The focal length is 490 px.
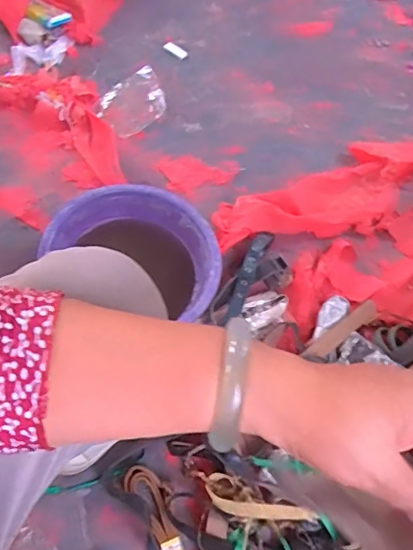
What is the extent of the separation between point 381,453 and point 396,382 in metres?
0.04

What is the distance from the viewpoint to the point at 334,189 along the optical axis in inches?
41.74

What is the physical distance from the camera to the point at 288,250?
97.9 cm

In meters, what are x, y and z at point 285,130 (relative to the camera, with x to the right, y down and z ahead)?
(0.184, -0.340, 1.155)

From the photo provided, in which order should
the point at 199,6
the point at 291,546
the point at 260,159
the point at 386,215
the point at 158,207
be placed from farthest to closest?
the point at 199,6, the point at 260,159, the point at 386,215, the point at 158,207, the point at 291,546

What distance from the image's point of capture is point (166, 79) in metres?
1.11

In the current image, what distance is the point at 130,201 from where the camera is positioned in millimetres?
878

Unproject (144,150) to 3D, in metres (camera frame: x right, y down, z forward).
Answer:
(-0.136, -0.274, 1.062)

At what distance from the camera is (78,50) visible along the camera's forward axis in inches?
45.27

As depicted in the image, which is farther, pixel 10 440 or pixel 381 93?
pixel 381 93

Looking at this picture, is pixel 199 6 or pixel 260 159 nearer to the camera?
pixel 260 159

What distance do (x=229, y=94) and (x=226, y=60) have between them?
0.383 ft

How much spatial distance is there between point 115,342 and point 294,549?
0.58 metres

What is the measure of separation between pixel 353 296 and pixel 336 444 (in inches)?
28.98

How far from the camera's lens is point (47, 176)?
3.253 feet

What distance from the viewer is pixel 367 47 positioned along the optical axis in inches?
52.18

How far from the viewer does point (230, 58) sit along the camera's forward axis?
3.968 ft

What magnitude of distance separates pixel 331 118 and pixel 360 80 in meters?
0.15

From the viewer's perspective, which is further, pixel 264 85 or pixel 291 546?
pixel 264 85

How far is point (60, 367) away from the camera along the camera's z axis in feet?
0.91

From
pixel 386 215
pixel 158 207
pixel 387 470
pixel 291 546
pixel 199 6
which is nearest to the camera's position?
pixel 387 470

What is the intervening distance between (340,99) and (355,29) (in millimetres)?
338

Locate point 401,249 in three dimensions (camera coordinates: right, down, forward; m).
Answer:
(0.401, -0.055, 1.051)
